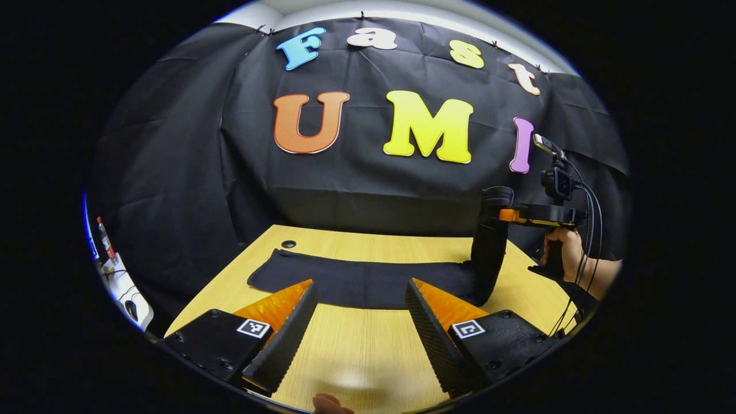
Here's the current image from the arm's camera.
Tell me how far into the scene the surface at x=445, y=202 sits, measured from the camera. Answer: 670mm
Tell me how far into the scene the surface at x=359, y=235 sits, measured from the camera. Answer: 714mm
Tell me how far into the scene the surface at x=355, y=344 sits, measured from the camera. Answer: 255mm
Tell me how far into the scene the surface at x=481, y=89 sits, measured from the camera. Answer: 487mm
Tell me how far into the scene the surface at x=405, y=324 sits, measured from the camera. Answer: 312mm
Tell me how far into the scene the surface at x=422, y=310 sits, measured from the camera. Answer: 99mm
